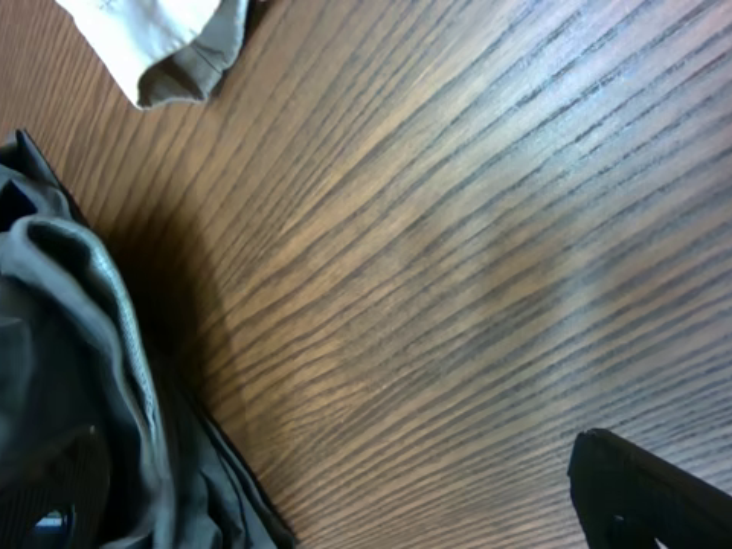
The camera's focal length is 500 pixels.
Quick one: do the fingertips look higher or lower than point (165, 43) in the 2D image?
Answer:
lower
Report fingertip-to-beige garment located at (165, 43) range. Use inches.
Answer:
5.4
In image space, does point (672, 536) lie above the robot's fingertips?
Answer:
no
